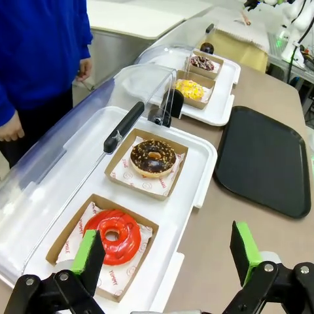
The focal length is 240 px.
Would you say the spot at [142, 130] or the spot at [58, 229] is farther from the camera?

spot at [142, 130]

Would you say the red donut at pixel [112, 235] or the spot at [37, 93] is farther from the camera?

spot at [37, 93]

Would you say the spot at [73, 20] or the spot at [230, 43] is farther from the camera?

spot at [230, 43]

Would you say the spot at [216, 80] or the spot at [287, 137] is farther from the camera?

spot at [216, 80]

